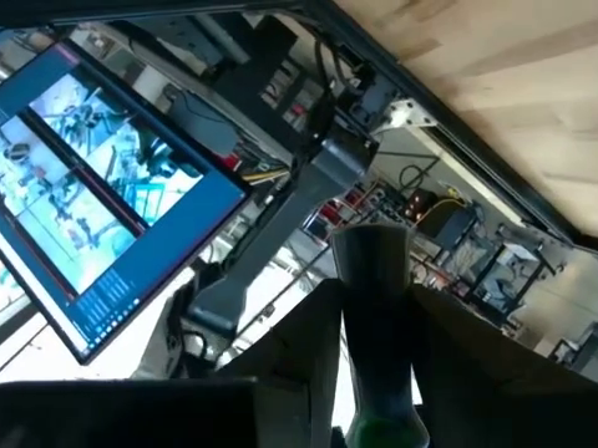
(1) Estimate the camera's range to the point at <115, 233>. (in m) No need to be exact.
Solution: About 0.79 metres.
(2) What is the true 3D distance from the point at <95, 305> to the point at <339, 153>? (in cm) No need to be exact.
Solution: About 54 centimetres.
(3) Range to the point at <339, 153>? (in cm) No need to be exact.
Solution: About 46 centimetres.
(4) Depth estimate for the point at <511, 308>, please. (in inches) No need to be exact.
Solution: About 165 inches.
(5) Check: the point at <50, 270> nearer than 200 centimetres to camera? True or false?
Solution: True.
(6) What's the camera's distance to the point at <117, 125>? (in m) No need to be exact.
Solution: About 0.90 metres.
